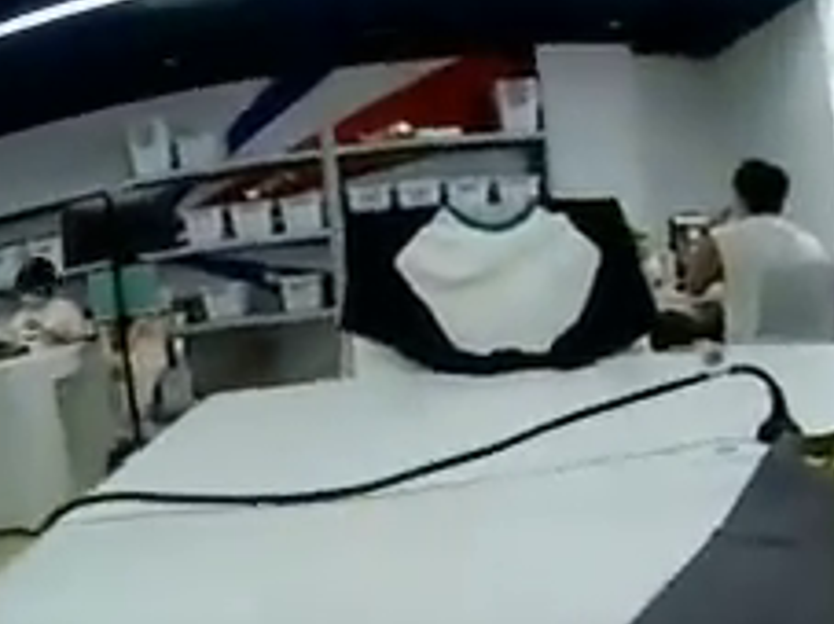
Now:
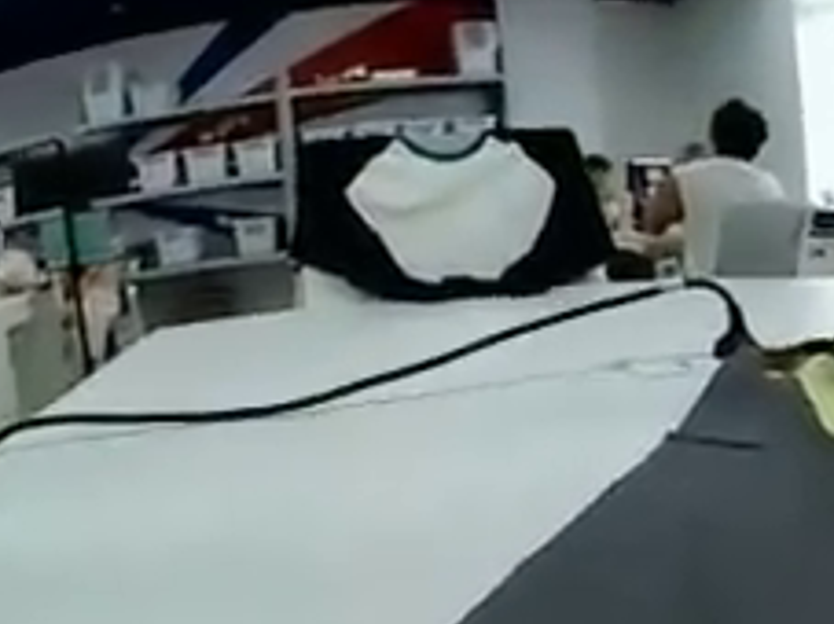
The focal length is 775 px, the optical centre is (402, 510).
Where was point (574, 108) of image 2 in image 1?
[616, 165]
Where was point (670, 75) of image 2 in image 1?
[710, 131]
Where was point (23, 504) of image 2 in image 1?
[91, 584]
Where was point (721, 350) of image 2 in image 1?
[765, 436]
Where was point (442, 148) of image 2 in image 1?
[489, 218]
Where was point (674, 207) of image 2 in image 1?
[714, 267]
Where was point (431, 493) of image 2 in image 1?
[491, 590]
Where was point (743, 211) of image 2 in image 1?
[783, 270]
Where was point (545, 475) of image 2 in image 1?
[599, 572]
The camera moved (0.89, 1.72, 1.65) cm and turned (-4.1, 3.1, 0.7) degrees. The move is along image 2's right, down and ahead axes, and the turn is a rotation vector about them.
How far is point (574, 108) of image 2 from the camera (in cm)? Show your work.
Match in image 1: (616, 165)
Lens distortion: too large to triangulate
Estimated depth: about 464.3 cm
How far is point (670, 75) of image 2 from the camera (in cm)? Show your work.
Match in image 1: (710, 131)
Lens distortion: too large to triangulate
Estimated depth: about 464.9 cm
